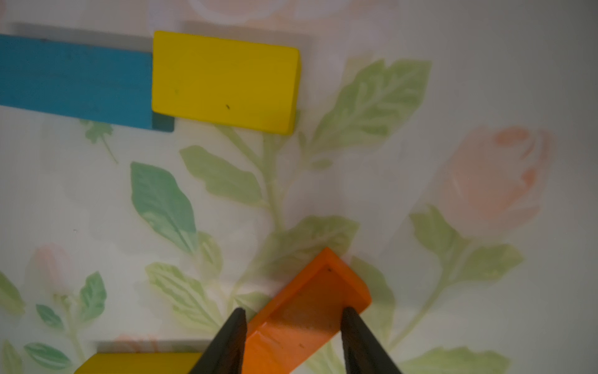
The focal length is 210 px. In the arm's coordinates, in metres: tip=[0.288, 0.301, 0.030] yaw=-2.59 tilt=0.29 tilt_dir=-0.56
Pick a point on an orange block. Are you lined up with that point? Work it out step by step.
Orange block: at (307, 307)
Going straight down, the gripper lands at: (296, 310)
Gap right in the image ~ 0.005 m
Gap up in the image ~ 0.002 m
Image right, in the arm's axes = (cos(yaw), sin(yaw)) = (cos(-2.59), sin(-2.59)) = (-0.852, -0.524)
Image up, in the arm's axes = (-sin(yaw), cos(yaw)) = (0.524, -0.852)
Move = gap right * image right + gap up * image up = 0.005 * (-0.852, -0.524) + 0.002 * (0.524, -0.852) = (-0.003, -0.004) m
Target = tip + move = (0.288, 0.301) + (-0.003, -0.004) = (0.285, 0.297) m
Distance to move = sqrt((-0.003)**2 + (-0.004)**2) = 0.005 m
Lined up (within 0.02 m)? 0.005 < 0.02, so yes
